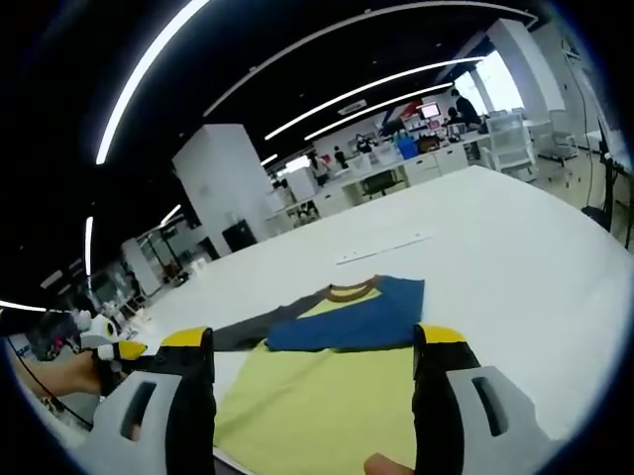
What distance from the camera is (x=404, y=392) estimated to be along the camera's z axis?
7.37 inches

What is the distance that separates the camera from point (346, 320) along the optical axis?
369mm

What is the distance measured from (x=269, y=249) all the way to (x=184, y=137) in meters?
2.980

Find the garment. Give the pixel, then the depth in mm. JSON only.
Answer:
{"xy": [337, 396], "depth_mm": 227}

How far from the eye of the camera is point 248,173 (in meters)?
3.255

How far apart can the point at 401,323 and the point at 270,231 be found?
315.5 cm

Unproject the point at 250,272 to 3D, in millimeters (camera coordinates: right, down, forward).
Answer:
(-285, 160, 926)

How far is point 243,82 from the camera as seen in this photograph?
2203 millimetres

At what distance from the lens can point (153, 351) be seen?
551mm

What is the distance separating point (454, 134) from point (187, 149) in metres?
3.911

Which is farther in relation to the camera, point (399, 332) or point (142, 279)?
point (142, 279)

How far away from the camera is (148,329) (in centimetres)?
80.8

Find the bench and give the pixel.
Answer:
(514, 247)

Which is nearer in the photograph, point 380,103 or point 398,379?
point 398,379

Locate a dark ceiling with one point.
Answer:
(248,60)

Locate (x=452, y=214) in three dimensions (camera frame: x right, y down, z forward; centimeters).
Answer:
(42.8, -7.2, 53.7)

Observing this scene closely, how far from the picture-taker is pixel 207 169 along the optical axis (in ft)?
9.427

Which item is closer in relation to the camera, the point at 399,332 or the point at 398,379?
the point at 398,379

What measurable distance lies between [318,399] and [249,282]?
25.19 inches

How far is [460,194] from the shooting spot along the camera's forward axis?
627mm
